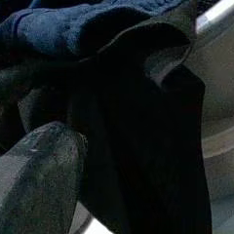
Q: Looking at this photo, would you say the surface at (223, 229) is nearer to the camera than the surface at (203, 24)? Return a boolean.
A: False
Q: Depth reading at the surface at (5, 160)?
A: 8.2 cm
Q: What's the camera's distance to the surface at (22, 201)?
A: 6.9 cm
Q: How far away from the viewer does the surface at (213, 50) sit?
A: 26.6 cm
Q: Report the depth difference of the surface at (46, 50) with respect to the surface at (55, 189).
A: 13.7 cm
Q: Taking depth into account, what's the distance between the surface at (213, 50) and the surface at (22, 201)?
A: 22.2 cm
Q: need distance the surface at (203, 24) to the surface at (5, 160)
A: 19.0 cm
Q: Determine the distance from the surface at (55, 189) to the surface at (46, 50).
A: 14.7 cm
